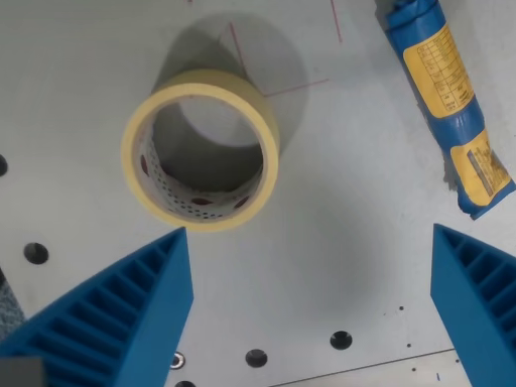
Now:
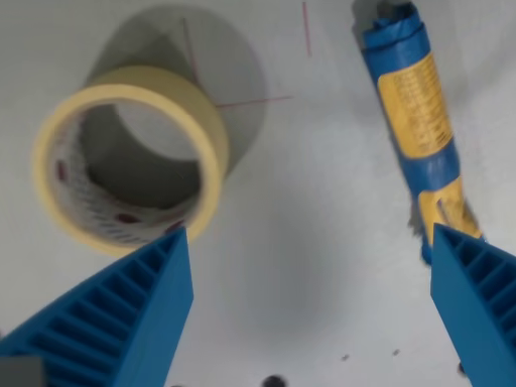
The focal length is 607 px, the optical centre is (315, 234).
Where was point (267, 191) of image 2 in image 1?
[316, 165]
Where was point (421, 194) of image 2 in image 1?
[452, 148]
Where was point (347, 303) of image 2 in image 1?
[397, 259]
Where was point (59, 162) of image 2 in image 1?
[143, 157]
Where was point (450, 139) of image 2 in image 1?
[473, 96]
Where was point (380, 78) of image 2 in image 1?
[404, 51]
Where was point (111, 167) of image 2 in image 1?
[182, 160]
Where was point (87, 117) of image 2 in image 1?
[157, 118]
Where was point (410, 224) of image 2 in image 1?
[445, 179]
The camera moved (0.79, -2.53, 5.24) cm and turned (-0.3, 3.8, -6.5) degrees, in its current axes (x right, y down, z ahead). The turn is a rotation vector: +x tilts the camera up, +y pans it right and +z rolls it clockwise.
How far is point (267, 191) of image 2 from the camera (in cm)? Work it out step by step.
Match in image 1: (316, 165)
Lens distortion: small
Without the rotation = (316, 165) rotated by (0.3, -3.8, 6.5) degrees = (284, 160)
Parallax in y = 160 - 191 = -31 px
Pixels from centre = 160 - 234 = -74 px
Depth = (focal length × move down - pixels from centre × move ahead) / parallax = (607 × (-2.53) - (-74) × 5.24) / (-31) = (-1535.71 - (-387.76)) / (-31) = -1147.95 / (-31) = 37.0 cm
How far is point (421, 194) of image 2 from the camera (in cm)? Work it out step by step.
Match in image 1: (452, 148)
Lens distortion: small
Without the rotation = (452, 148) rotated by (0.3, -3.8, 6.5) degrees = (419, 160)
Parallax in y = 160 - 194 = -34 px
Pixels from centre = 160 - 234 = -74 px
Depth = (focal length × move down - pixels from centre × move ahead) / parallax = (607 × (-2.53) - (-74) × 5.24) / (-34) = (-1535.71 - (-387.76)) / (-34) = -1147.95 / (-34) = 33.8 cm
